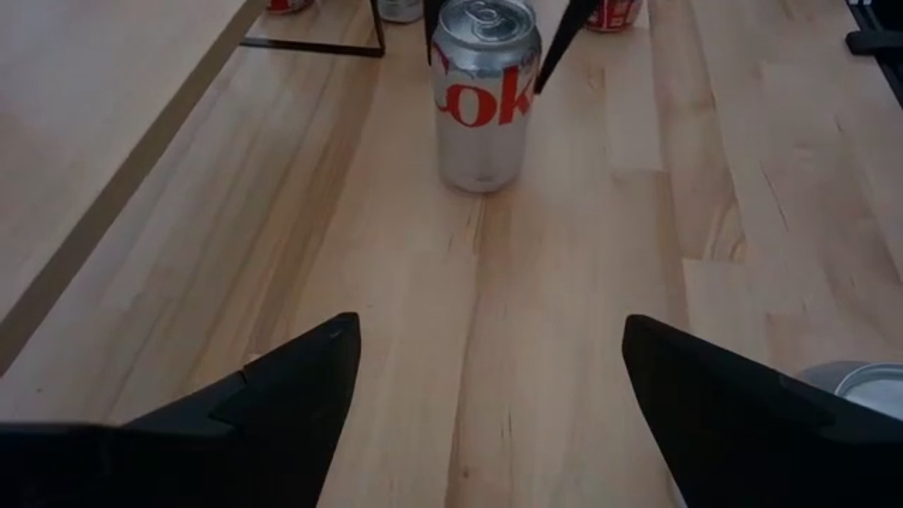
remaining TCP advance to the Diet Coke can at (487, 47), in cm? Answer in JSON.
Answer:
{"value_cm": 17.5}
